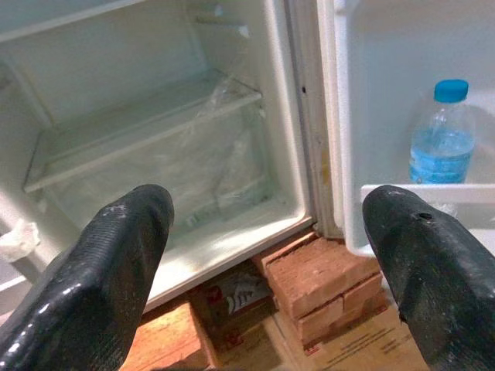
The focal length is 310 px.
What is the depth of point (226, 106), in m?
0.51
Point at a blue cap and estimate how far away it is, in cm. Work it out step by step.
Location: (449, 90)
Endpoints: (451, 79), (451, 102)
Apparent size = 102 − 79 = 23 px
Physical size ≈ 2.3 cm
Distance from the camera = focal length × physical size ÷ apparent size = 310 × 2.3 ÷ 23 = 31.0 cm
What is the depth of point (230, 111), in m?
0.52
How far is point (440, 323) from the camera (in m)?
0.06
